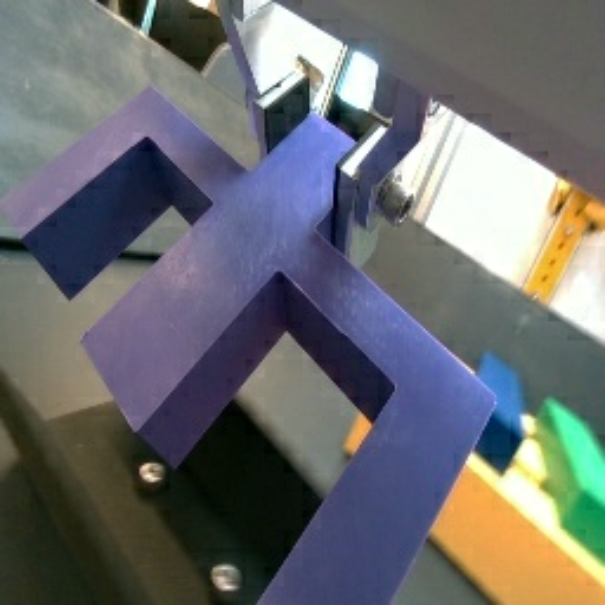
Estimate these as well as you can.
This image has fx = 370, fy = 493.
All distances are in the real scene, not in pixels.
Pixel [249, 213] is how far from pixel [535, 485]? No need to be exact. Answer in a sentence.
The real-world distance between pixel [535, 485] and pixel [249, 213] is approximately 11 inches.
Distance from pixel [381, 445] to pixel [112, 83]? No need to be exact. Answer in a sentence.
Going straight from pixel [112, 83] to pixel [381, 445] covers 16 inches.
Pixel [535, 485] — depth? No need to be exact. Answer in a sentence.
In camera coordinates, pixel [535, 485] has a depth of 11 inches.
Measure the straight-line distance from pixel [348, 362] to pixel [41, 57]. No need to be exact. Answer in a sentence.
Going straight from pixel [348, 362] to pixel [41, 57] covers 14 inches.
